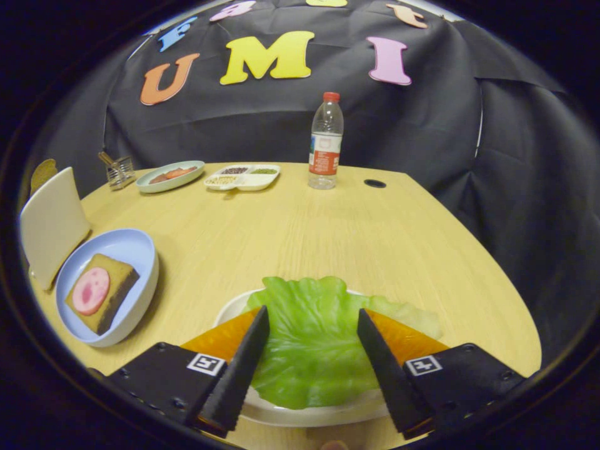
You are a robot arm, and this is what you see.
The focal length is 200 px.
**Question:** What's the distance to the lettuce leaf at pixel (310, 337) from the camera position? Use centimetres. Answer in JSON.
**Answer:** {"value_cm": 12.7}

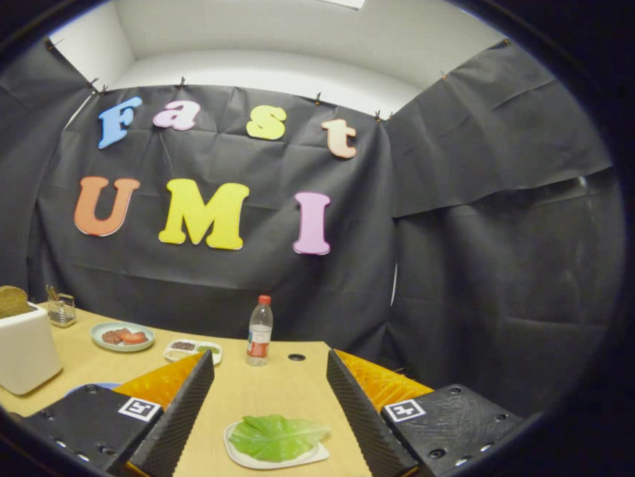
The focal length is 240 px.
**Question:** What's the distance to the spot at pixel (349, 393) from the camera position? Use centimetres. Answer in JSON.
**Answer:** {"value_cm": 9.0}

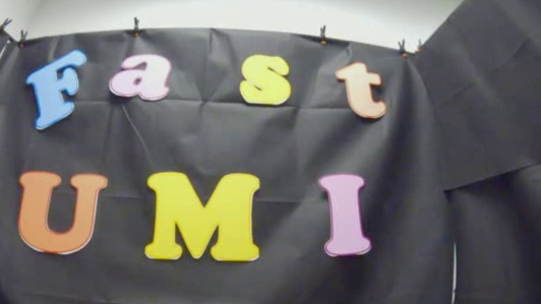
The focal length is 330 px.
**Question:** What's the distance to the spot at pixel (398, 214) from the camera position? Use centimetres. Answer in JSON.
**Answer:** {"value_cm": 105.1}

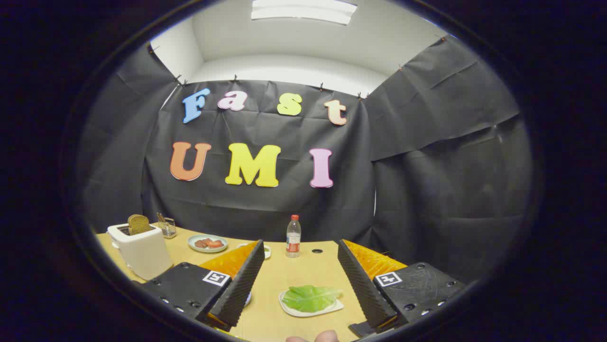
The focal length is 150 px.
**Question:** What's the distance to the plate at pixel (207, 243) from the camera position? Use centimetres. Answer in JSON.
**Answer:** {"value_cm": 53.3}

